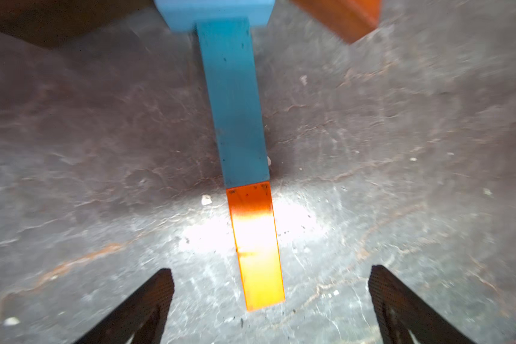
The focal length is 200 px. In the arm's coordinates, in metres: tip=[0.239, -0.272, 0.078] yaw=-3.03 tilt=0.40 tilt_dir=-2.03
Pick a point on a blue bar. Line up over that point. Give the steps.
Blue bar: pixel (235, 109)
Spot straight below the gripper: (257, 230)
Offset right in the picture ≈ -0.013 m
Offset up in the picture ≈ 0.077 m
Picture right, in the arm's axes = (cos(yaw), sin(yaw)) = (cos(-3.03), sin(-3.03)) = (-0.994, -0.111)
Picture up, in the arm's axes = (-sin(yaw), cos(yaw)) = (0.111, -0.994)
Move = offset right × picture right + offset up × picture up = -0.013 × (-0.994, -0.111) + 0.077 × (0.111, -0.994) = (0.021, -0.075) m
Target = tip + move = (0.239, -0.272) + (0.021, -0.075) = (0.260, -0.347) m
Length of the move = √(0.021² + (-0.075)²) = 0.078 m
Lined up to begin with (within 0.02 m)? 0.078 ≥ 0.02, so no
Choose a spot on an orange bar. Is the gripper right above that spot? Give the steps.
Orange bar: pixel (257, 249)
Spot straight below the gripper: (257, 230)
Offset right in the picture ≈ 0.001 m
Offset up in the picture ≈ -0.013 m
Picture right, in the arm's axes = (cos(yaw), sin(yaw)) = (cos(-3.03), sin(-3.03)) = (-0.994, -0.111)
Picture up, in the arm's axes = (-sin(yaw), cos(yaw)) = (0.111, -0.994)
Move = offset right × picture right + offset up × picture up = 0.001 × (-0.994, -0.111) + (-0.013) × (0.111, -0.994) = (-0.002, 0.013) m
Target = tip + move = (0.239, -0.272) + (-0.002, 0.013) = (0.237, -0.259) m
Length of the move = √((-0.002)² + 0.013²) = 0.013 m
Lined up (within 0.02 m)? 0.013 < 0.02, so yes
